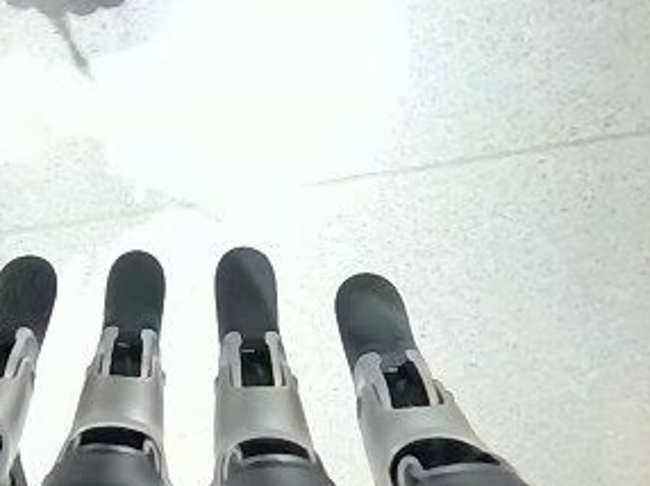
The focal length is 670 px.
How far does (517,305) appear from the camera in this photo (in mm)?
613

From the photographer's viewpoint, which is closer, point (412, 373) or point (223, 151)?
point (412, 373)

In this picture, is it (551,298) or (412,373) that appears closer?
(412,373)

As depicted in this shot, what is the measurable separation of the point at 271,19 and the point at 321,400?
31.5 centimetres

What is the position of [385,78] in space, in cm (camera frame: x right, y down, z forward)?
(4.0, -11.9, 52.9)

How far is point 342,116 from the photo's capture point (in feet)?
1.742

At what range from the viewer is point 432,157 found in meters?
0.558

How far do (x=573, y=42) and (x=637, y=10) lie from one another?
0.150ft

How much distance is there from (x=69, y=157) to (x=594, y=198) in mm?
404

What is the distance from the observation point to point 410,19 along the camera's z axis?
0.521 m

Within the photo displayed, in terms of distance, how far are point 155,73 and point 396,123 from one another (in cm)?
18.3

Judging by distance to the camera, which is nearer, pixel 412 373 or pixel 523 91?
pixel 412 373

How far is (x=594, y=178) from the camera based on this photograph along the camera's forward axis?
1.948 ft

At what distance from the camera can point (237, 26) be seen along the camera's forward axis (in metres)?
0.491

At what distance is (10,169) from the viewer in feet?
1.558

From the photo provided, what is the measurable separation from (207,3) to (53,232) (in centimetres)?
20.4

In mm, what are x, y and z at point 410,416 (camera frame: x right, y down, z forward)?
(11, 24, 98)

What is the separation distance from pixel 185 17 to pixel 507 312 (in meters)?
0.351

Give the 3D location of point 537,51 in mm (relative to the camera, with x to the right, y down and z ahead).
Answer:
(144, -135, 551)

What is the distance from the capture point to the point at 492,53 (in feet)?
1.780

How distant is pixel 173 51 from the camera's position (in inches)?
19.06
